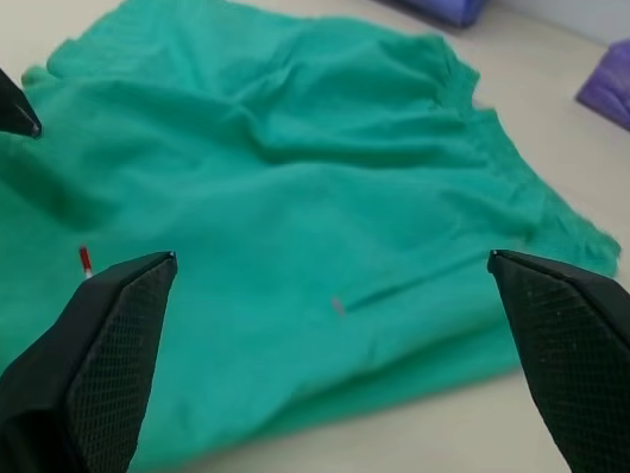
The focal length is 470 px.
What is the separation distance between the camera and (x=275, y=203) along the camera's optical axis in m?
0.256

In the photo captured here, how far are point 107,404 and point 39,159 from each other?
0.718ft

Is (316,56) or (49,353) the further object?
(316,56)

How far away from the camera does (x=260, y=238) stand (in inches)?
9.64

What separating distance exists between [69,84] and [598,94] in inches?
18.81

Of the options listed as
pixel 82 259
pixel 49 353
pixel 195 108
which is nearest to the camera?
pixel 49 353

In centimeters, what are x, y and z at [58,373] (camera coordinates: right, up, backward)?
(-3.3, -1.8, -5.8)

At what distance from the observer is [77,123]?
266 mm

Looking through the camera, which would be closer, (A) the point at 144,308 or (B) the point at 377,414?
(A) the point at 144,308

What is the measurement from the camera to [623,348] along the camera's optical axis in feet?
0.220

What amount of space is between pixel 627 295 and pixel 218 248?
18.6 centimetres

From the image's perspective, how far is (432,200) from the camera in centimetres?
28.4

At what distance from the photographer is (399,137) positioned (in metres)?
0.341

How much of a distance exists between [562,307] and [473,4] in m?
0.546

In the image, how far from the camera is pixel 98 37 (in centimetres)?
36.3

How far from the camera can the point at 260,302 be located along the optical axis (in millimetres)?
222

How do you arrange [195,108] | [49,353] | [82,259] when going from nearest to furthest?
[49,353] < [82,259] < [195,108]

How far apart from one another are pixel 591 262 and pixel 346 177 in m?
0.168

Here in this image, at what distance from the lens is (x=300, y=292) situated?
0.762ft

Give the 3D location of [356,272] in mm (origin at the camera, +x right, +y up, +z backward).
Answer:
(21, -19, -245)

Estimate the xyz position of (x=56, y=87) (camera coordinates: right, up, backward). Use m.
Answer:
(-0.166, 0.096, -0.285)

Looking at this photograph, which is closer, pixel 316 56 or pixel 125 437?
pixel 125 437

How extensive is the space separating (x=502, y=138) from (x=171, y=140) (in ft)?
0.828
